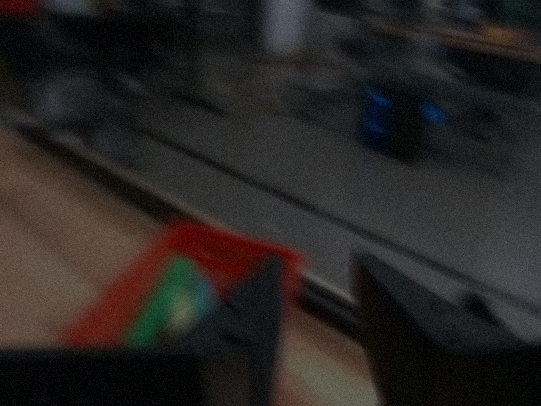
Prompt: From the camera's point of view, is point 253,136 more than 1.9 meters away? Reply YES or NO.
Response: YES

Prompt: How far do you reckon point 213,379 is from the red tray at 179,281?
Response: 0.26 meters

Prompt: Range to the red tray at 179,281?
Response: 0.29 meters

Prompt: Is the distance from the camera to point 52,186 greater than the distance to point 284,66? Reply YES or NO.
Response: NO

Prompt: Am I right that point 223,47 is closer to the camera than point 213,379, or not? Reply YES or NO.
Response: NO

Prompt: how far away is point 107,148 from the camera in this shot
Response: 2.35 meters

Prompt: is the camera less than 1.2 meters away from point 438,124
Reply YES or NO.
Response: NO

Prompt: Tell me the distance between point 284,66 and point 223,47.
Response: 0.80 meters

